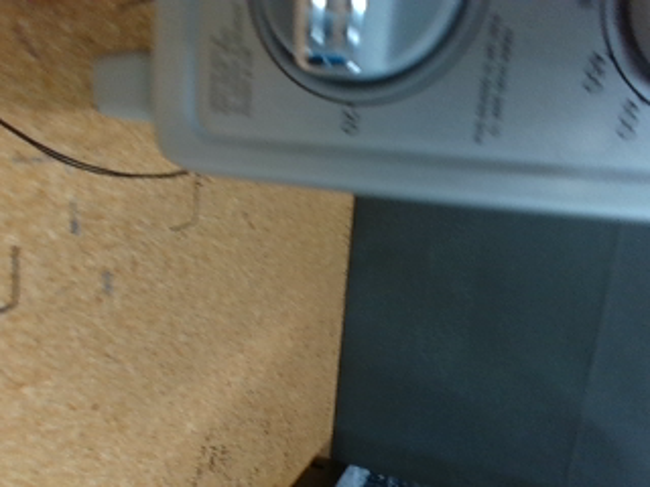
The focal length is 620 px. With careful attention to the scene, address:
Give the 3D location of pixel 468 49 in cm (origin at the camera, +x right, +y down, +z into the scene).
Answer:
(2.3, -3.3, 10.8)

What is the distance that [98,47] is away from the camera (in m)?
0.209

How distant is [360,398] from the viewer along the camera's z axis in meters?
0.526

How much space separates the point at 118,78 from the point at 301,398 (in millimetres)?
346

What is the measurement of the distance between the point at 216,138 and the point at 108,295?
13.4cm

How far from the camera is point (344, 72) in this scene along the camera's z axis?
10.0cm

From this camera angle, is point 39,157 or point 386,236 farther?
point 386,236

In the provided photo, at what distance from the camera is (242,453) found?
374 mm

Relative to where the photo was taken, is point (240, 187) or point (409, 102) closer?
point (409, 102)

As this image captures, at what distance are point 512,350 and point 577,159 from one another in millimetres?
384

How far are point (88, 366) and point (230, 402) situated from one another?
12.8 cm

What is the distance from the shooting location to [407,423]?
51.6cm

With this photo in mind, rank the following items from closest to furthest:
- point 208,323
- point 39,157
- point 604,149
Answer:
1. point 604,149
2. point 39,157
3. point 208,323

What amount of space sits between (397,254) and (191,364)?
223mm

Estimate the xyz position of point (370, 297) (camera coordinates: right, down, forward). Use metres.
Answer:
(0.029, 0.046, 0.501)

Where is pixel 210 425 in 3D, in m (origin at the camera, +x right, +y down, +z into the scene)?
(-0.066, 0.097, 0.330)

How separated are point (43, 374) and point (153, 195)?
79mm

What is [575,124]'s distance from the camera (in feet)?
0.348

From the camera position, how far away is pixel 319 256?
441 mm

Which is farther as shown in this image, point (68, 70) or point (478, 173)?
point (68, 70)

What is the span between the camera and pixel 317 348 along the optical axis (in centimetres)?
46.8

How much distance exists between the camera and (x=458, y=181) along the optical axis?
11.3 cm

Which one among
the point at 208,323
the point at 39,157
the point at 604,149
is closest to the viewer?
the point at 604,149
